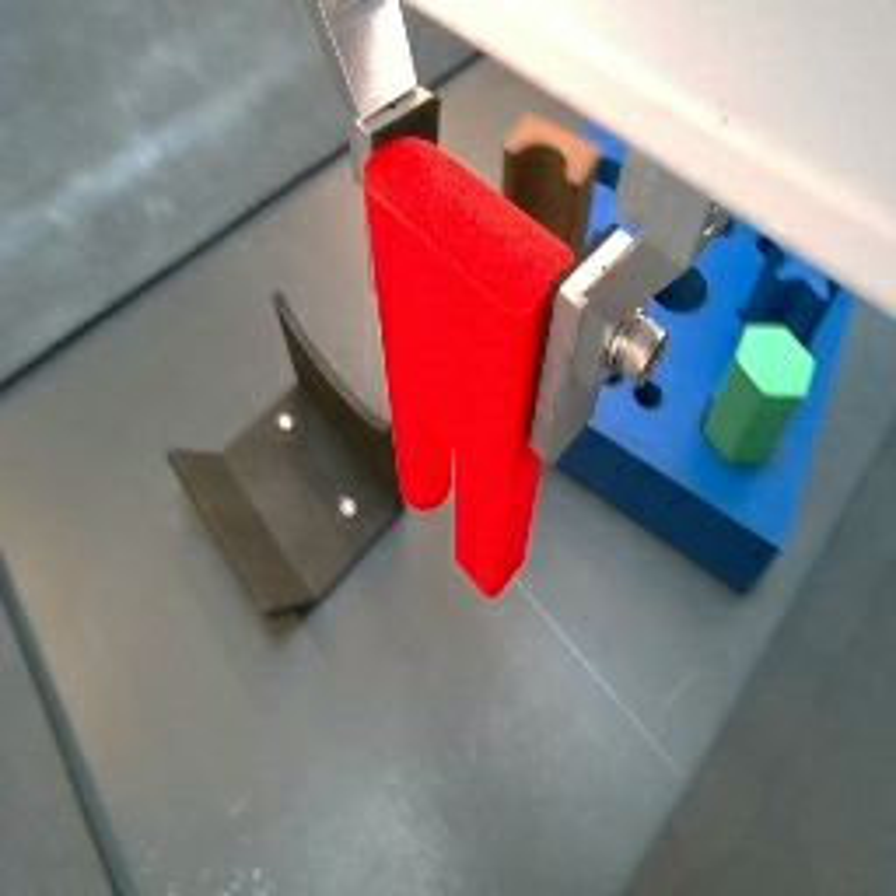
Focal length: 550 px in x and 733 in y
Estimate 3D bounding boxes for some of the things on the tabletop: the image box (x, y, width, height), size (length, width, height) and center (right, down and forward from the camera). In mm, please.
1. black metal bracket: [168, 294, 234, 322]; [117, 104, 59]; [-107, 12, 358] mm

